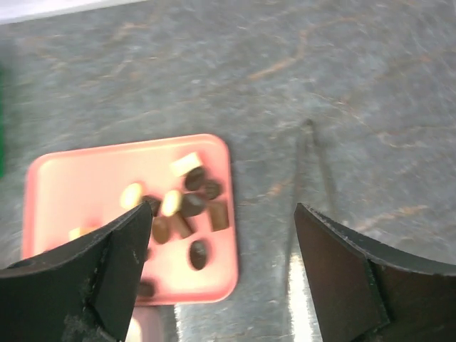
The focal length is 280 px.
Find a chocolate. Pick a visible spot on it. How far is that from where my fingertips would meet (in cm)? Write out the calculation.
Where the fingertips would meet: at (223, 210), depth ≈ 14.9 cm
Chocolate: at (194, 202), depth ≈ 36.3 cm
Forward = object depth - fingertip depth = 36.3 - 14.9 = 21.4 cm
Right of the fingertips ≈ -4.0 cm
Down from the fingertips ≈ 2.0 cm
Distance = sqrt(forward^2 + right^2 + down^2) = sqrt(21.4^2 + (-4.0)^2 + 2.0^2) = 21.9 cm
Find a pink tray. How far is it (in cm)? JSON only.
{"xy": [75, 188], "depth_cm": 41.3}
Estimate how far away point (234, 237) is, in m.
0.36
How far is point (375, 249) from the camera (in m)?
0.09
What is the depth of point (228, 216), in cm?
36.5
